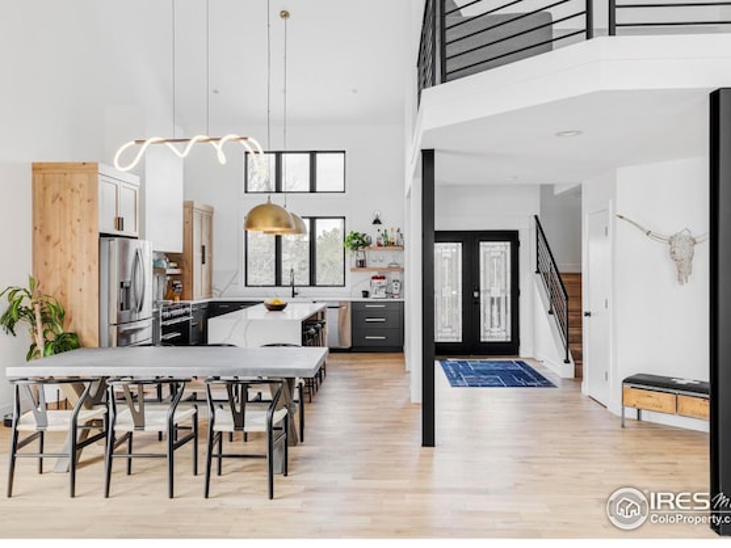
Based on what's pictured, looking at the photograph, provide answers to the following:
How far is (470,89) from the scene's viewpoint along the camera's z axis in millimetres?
4048

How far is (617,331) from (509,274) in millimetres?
3960

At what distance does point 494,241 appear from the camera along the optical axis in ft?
32.4

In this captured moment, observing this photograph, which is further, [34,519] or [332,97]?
[332,97]

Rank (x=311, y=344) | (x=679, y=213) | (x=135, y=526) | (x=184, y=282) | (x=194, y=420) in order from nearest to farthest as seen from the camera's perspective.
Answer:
(x=135, y=526), (x=194, y=420), (x=679, y=213), (x=311, y=344), (x=184, y=282)

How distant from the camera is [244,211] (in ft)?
35.2

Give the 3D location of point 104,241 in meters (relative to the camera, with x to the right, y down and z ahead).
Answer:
(-2.62, -0.32, 6.28)

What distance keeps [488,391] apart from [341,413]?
1960 millimetres

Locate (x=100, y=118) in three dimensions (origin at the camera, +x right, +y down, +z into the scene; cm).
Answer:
(-317, -186, 748)

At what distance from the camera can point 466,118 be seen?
13.5ft

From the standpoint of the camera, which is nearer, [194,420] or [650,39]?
[650,39]

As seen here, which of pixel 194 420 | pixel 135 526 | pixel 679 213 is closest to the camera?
pixel 135 526

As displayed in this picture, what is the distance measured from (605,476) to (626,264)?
7.69 ft

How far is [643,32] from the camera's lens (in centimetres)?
741

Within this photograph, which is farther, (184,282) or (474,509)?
(184,282)

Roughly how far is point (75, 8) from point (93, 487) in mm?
5416

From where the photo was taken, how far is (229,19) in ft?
27.7

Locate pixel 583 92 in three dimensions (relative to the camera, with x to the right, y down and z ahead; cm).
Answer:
(120, -100, 352)

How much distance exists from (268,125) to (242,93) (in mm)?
778

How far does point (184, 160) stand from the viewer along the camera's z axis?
10.6 metres

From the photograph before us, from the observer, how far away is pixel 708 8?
679 centimetres

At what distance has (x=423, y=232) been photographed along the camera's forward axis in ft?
16.3

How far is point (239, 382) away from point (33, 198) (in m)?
3.64
